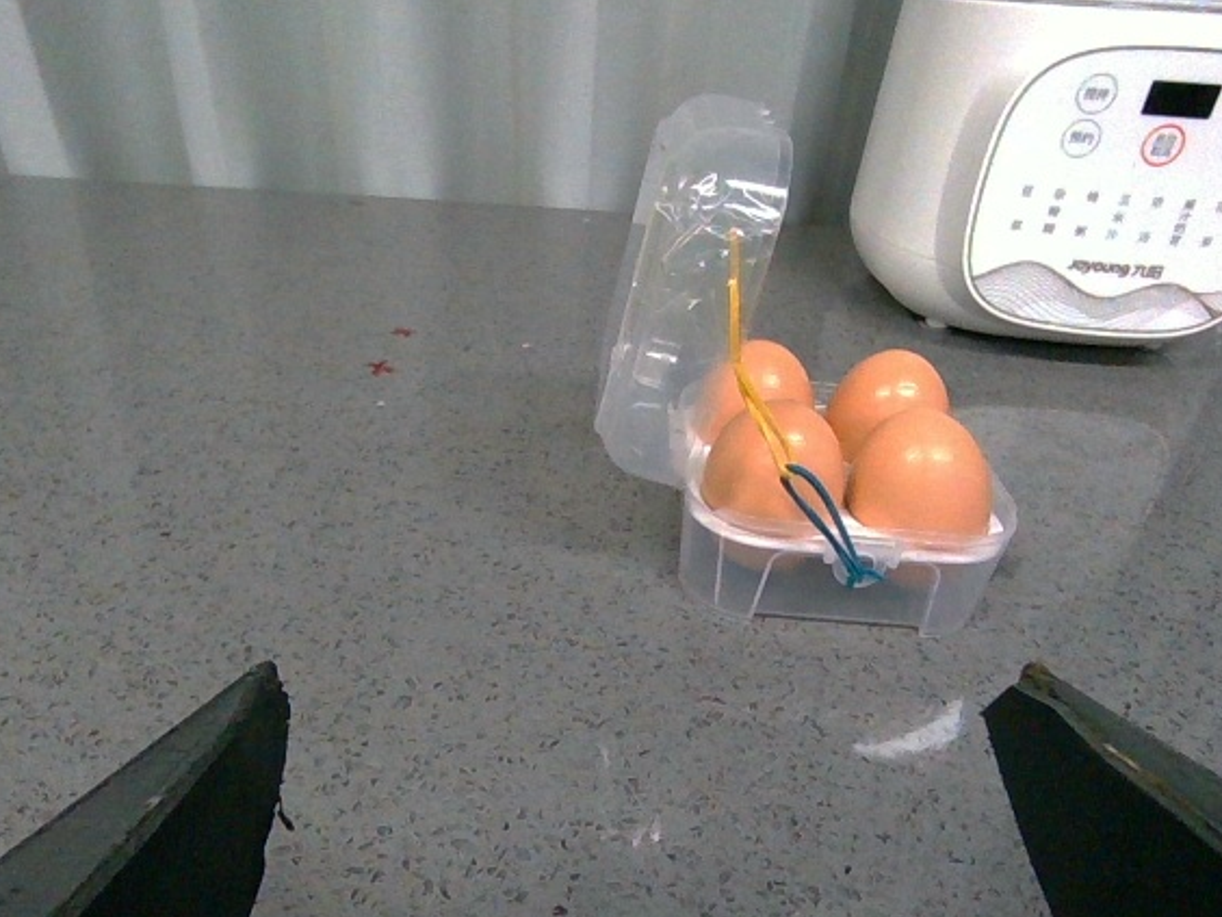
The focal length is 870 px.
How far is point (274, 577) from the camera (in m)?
0.28
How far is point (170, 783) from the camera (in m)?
0.08
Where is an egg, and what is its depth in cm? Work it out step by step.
Location: (921, 478)
Edge pixels: (852, 472), (989, 472)
Size in pixels = 989 - 852 = 137 px
True size ≈ 3.9 cm
Distance = focal length · true size / size in pixels = 870 · 3.9 / 137 = 24.8 cm
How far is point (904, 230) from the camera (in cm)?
48.0
